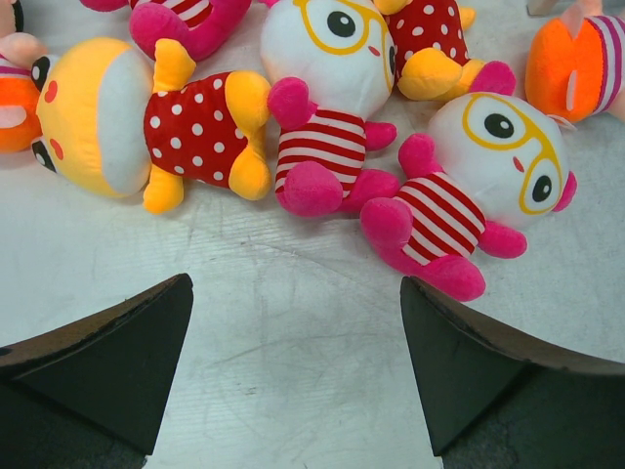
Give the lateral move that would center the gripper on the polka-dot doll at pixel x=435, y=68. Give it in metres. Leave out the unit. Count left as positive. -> -0.097
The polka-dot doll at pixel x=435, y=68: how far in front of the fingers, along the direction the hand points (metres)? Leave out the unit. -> 0.204
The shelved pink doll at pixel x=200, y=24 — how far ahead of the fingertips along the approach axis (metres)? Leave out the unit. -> 0.256
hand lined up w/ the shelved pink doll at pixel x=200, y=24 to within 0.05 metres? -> No.
